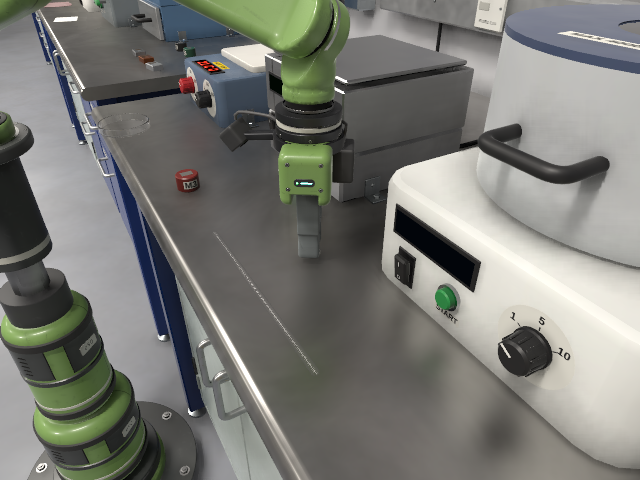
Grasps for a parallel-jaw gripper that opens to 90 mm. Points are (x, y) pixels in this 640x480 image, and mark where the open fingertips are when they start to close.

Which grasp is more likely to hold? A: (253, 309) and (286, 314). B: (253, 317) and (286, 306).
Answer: B

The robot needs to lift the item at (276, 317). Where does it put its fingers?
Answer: [[243, 297], [269, 288]]

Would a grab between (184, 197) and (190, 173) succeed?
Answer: Yes

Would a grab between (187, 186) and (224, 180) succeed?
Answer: No

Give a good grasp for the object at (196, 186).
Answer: [[169, 187], [207, 182]]

